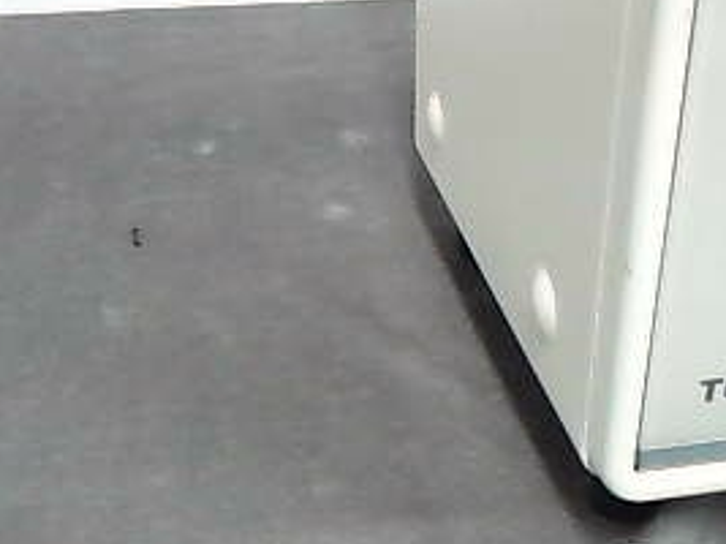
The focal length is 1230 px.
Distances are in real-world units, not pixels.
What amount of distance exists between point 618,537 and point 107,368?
6.45 inches

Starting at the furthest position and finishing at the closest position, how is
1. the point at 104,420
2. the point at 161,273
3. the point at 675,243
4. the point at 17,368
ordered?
the point at 161,273
the point at 17,368
the point at 104,420
the point at 675,243

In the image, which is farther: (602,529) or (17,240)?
(17,240)

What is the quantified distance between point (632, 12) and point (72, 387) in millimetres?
210

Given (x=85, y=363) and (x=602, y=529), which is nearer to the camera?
(x=602, y=529)

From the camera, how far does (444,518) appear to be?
0.315 meters

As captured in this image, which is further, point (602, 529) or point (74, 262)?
point (74, 262)

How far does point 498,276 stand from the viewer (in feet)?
1.146

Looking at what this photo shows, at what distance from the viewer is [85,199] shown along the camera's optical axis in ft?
1.579

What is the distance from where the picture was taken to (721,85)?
235 mm

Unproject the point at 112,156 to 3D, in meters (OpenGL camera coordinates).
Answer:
(-0.103, 0.047, -0.517)

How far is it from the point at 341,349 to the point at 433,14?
0.364ft

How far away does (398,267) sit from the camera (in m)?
0.433

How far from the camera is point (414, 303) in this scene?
41.2 cm

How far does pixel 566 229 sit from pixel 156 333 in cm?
16.1

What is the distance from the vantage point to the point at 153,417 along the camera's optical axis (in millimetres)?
356

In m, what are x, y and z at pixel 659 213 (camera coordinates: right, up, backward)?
(0.059, 0.012, -0.247)

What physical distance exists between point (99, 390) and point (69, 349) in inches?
1.04

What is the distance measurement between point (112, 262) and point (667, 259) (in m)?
0.239

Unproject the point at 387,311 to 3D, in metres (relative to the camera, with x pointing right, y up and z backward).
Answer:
(0.008, -0.013, -0.407)

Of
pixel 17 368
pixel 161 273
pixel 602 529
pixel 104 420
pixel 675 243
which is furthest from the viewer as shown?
pixel 161 273

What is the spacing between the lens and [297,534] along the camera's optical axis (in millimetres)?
311

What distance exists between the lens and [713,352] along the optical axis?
268 millimetres
